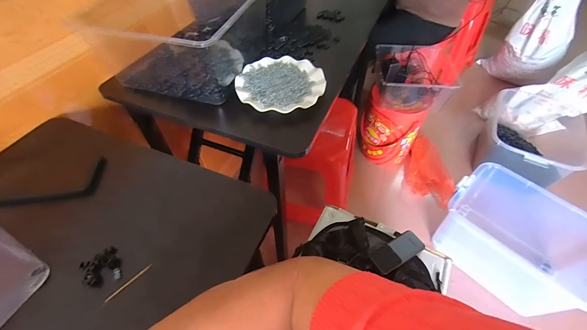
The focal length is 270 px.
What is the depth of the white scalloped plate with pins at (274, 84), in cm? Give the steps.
Edges: (234, 88), (326, 81)
Physical size ≈ 19.3 cm
Apparent size = √((326 - 234)² + (88 - 81)²) = 92 px
Distance = focal length × physical size / apparent size = 270 × 19.3 / 92 = 56.6 cm
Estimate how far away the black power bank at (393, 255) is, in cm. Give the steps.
Edges: (375, 265), (418, 237)
Physical size ≈ 11.6 cm
Apparent size = √((418 - 375)² + (265 - 237)²) = 51 px
Distance = focal length × physical size / apparent size = 270 × 11.6 / 51 = 61.4 cm
